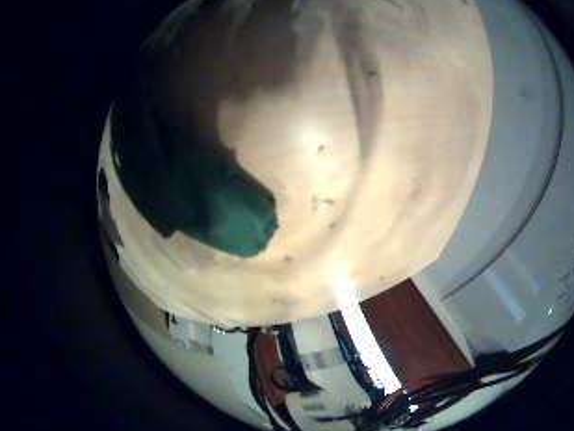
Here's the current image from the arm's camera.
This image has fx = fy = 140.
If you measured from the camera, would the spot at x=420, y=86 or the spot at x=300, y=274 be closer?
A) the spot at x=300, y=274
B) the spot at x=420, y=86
B
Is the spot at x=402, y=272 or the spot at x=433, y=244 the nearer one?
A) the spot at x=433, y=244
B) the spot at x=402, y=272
A
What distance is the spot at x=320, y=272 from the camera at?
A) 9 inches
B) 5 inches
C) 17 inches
B
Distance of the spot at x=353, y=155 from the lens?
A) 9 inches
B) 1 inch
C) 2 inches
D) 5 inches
C
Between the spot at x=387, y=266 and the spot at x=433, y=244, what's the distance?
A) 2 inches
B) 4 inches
B
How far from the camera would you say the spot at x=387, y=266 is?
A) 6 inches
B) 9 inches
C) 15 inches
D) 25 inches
A
